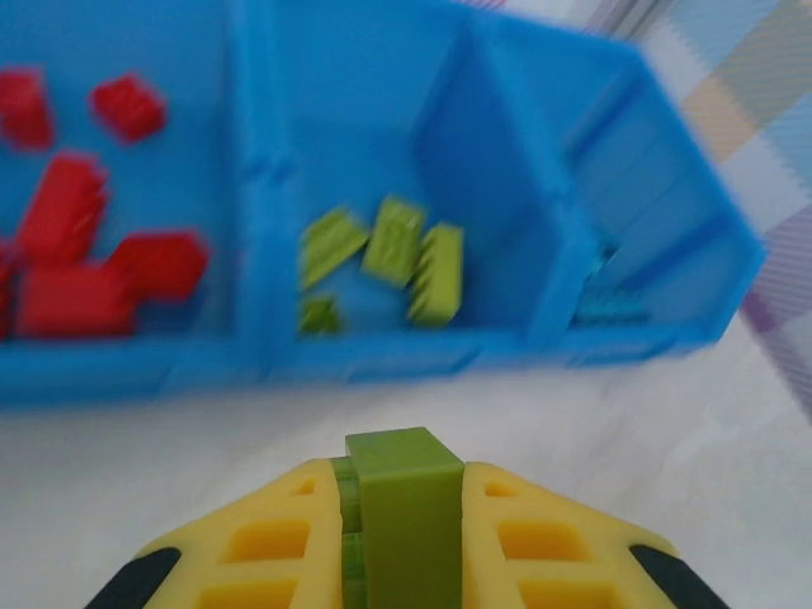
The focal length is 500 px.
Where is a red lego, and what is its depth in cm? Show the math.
Position in the image: (128, 104)
Edges: (109, 127), (149, 86)
Size in the image = sqrt((149 - 109)^2 + (127 - 86)^2) = 57 px
Actual size: about 3.6 cm
Distance = focal length * actual size / size in the image = 500 * 3.6 / 57 = 31.6 cm
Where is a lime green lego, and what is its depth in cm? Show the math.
Position in the image: (390, 256)
Edges: (372, 234), (417, 248)
Size in the image = sqrt((417 - 372)^2 + (248 - 234)^2) = 47 px
Actual size: about 3.2 cm
Distance = focal length * actual size / size in the image = 500 * 3.2 / 47 = 34.0 cm
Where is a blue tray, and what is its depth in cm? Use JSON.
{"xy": [534, 136], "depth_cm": 28.4}
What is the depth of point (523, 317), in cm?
28.0
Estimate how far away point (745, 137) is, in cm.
50.9
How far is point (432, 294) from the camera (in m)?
0.30
